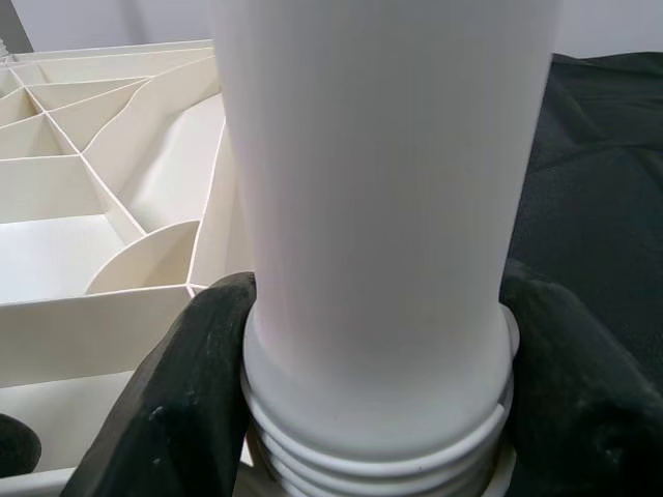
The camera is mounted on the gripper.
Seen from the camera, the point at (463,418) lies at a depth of 59 millimeters.
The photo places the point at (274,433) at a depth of 61 millimeters.
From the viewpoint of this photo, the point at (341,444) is 57 millimeters away.
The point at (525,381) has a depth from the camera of 63 millimeters.
